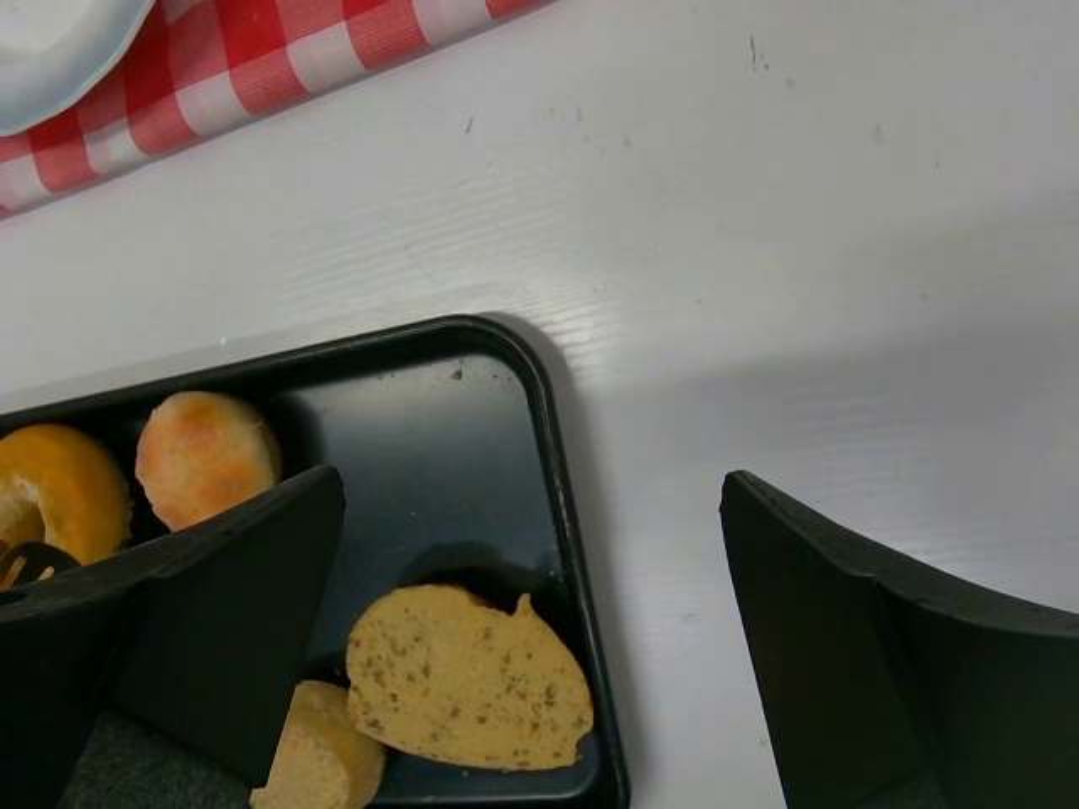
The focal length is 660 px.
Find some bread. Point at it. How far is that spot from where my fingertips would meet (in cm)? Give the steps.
Where the fingertips would meet: pixel (528, 484), depth ≈ 14.9 cm
Bread: pixel (466, 683), depth ≈ 28.0 cm
Forward = object depth - fingertip depth = 28.0 - 14.9 = 13.1 cm
Right of the fingertips ≈ -3.2 cm
Down from the fingertips ≈ 10.1 cm
Distance = sqrt(forward^2 + right^2 + down^2) = sqrt(13.1^2 + (-3.2)^2 + 10.1^2) = 16.8 cm
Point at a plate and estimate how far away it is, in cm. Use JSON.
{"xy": [58, 42], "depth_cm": 27.5}
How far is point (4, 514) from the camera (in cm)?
31.0
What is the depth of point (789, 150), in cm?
25.1
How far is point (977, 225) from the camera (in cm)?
24.0
